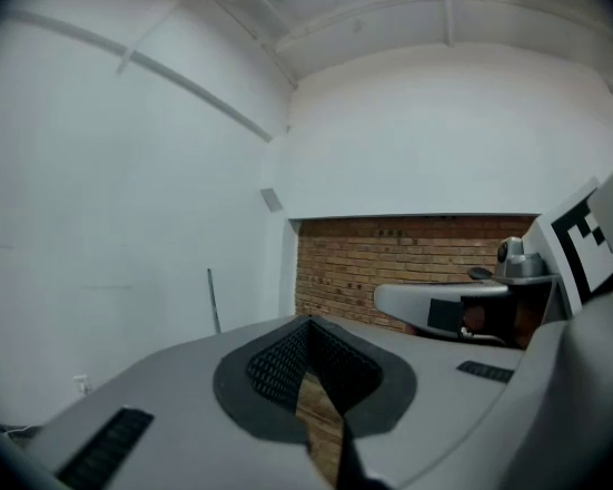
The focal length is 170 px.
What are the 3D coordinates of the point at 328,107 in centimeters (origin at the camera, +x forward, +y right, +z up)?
(118.9, 19.5, 119.0)

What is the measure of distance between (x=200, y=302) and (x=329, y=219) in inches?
43.15

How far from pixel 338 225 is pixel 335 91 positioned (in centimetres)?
122.4

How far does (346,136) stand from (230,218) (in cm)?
104.7

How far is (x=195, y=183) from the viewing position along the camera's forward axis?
845mm

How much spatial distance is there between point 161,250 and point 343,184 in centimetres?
119.0

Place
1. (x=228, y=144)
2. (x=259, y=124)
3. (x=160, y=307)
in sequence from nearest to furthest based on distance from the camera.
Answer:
(x=160, y=307) → (x=228, y=144) → (x=259, y=124)

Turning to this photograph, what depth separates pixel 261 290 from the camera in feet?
4.485

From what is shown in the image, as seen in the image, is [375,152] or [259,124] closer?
[375,152]

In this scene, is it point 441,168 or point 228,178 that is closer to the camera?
point 441,168

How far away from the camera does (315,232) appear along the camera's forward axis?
1.401m

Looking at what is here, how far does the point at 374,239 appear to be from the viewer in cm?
114.3

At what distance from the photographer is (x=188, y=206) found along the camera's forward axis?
83.1 centimetres

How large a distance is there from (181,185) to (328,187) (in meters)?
0.958

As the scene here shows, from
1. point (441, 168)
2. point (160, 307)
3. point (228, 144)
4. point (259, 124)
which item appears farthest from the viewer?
point (259, 124)

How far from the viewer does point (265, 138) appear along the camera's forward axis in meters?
1.252

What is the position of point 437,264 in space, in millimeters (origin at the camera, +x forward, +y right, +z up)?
(915, 835, -134)

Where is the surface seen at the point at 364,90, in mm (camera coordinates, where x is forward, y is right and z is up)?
(1024, 480, 1259)

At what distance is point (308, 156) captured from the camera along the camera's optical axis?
127.5cm

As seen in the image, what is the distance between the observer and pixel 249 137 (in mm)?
1129

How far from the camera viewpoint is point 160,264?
28.45 inches

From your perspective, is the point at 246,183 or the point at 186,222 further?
the point at 246,183

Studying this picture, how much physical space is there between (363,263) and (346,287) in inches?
8.87
